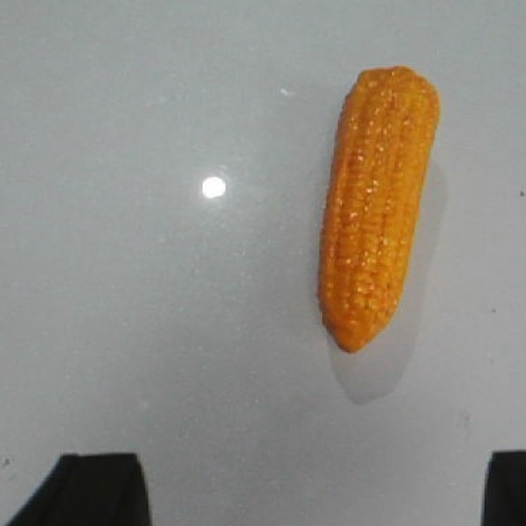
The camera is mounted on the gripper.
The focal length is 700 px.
| distance from camera to the corn | 13 inches |
| the corn length estimate | 5 inches |
